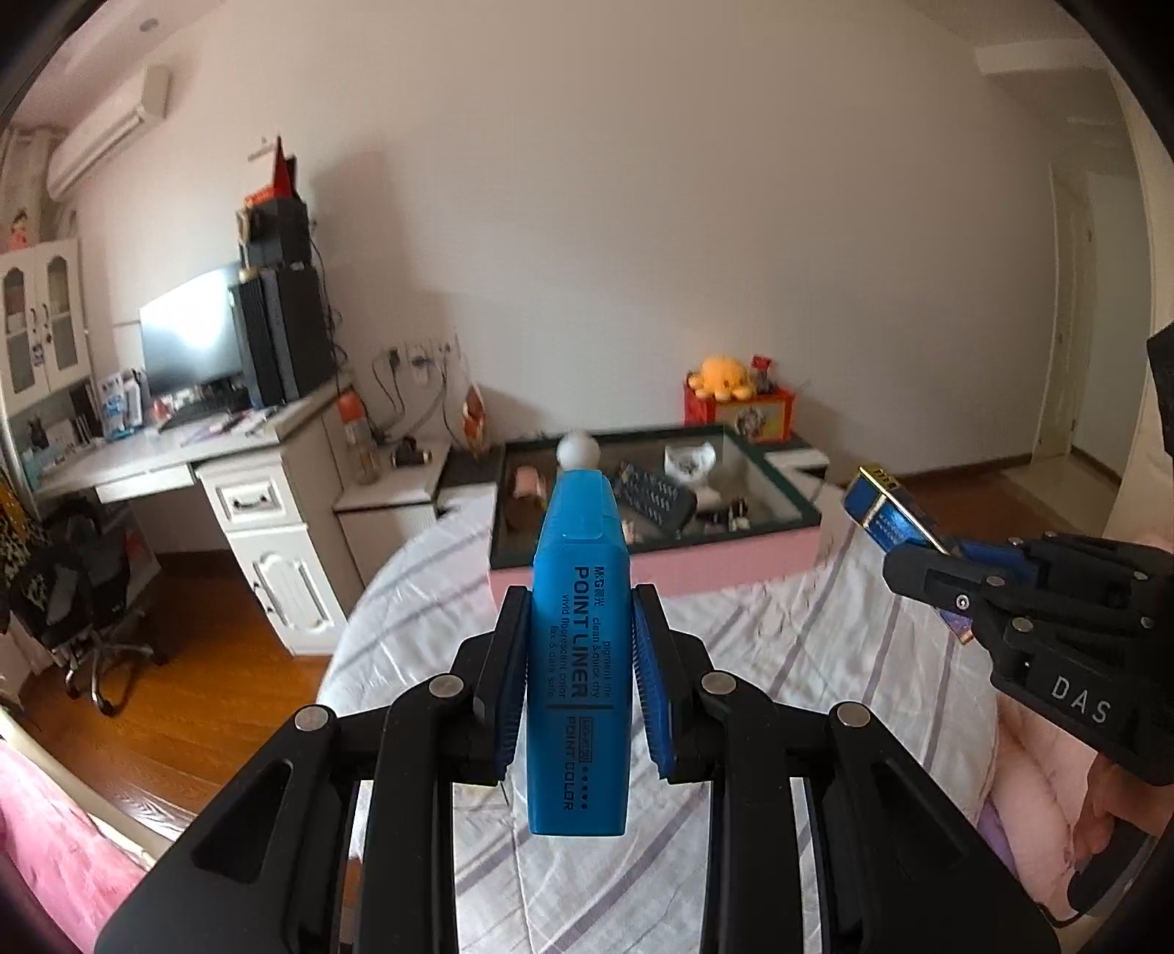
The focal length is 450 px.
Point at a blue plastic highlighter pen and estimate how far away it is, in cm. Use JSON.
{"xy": [582, 661], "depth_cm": 9.8}
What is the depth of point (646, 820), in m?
0.191
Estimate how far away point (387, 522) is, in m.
1.163
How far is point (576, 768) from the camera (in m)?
0.087
